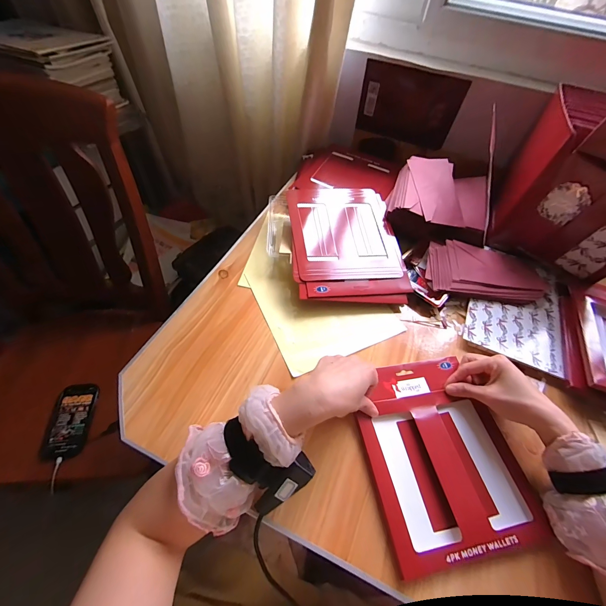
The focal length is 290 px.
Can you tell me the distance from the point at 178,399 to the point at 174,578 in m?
0.186

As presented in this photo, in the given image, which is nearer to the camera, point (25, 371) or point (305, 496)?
point (305, 496)

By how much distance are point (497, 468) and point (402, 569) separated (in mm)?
179

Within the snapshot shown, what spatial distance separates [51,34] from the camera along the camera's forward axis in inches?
27.96

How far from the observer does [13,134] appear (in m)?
0.532

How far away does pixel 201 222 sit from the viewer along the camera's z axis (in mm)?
1199

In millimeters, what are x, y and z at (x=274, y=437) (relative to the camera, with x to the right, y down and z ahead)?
(-28, 134, 294)

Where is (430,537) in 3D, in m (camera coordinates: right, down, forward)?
(0.147, 0.271, 0.338)

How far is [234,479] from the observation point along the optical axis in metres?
0.295

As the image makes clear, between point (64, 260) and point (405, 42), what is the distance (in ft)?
3.196

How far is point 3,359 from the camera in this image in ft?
2.436

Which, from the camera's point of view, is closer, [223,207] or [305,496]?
[305,496]

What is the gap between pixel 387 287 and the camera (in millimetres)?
524

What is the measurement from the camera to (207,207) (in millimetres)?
1194

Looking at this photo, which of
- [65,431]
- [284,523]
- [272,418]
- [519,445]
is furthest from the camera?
[65,431]

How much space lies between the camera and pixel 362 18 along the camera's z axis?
0.683 m

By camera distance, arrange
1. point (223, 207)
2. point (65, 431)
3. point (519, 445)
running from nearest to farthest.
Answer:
1. point (519, 445)
2. point (65, 431)
3. point (223, 207)

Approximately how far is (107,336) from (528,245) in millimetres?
1044

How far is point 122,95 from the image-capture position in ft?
2.831

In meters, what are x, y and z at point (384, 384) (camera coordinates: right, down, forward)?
(0.124, 0.124, 0.444)

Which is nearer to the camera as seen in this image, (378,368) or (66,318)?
(378,368)

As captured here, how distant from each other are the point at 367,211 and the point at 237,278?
0.298m

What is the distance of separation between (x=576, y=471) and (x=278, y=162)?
0.914m
